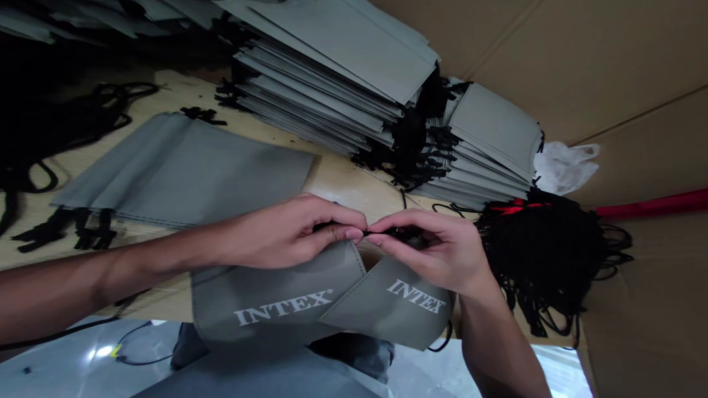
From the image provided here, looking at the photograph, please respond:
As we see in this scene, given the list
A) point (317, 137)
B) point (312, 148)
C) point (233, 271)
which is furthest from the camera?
point (312, 148)

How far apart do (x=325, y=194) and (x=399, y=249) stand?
16.9 cm

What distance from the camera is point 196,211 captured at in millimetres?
242

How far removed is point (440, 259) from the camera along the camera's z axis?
0.168m

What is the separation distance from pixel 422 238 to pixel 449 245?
3.6 cm

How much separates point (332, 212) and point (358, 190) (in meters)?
0.161

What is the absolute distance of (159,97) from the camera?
30.9 centimetres

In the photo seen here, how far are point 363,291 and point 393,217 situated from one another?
111mm

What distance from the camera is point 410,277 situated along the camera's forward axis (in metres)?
0.214

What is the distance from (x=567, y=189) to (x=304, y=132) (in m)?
0.579

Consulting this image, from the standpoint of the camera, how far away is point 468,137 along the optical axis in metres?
0.305

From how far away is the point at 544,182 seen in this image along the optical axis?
17.47 inches

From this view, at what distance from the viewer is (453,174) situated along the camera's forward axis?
293 millimetres

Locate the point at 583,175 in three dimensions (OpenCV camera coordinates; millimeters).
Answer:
(504, -69, 410)

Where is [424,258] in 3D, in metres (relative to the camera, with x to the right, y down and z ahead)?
(0.064, 0.072, 0.172)

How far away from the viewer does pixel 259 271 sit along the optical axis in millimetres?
205

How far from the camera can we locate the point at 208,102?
0.325 m

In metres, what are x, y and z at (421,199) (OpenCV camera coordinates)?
(0.121, 0.001, 0.352)

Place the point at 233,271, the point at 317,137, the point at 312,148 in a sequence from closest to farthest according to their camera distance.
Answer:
1. the point at 233,271
2. the point at 317,137
3. the point at 312,148

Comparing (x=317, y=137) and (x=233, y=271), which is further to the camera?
(x=317, y=137)

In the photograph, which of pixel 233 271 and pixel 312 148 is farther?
pixel 312 148

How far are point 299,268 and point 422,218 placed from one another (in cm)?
13.8
